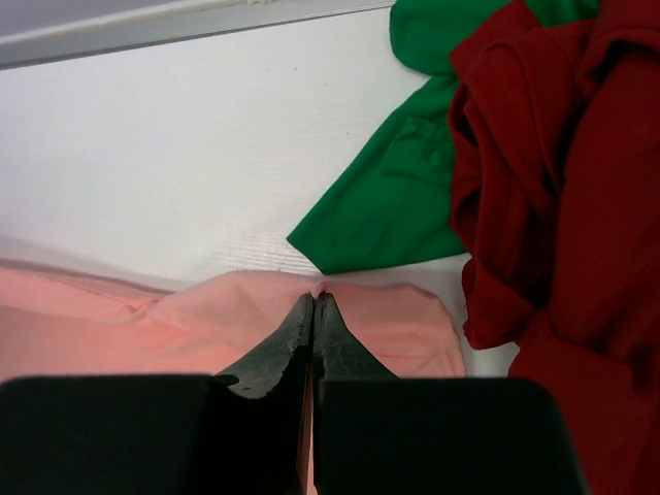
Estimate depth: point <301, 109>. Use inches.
11.9
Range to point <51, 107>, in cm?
40.3
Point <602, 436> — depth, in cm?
17.1
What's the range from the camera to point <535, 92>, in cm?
17.1
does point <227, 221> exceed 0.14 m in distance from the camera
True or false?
True
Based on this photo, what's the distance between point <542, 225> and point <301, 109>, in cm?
18.9
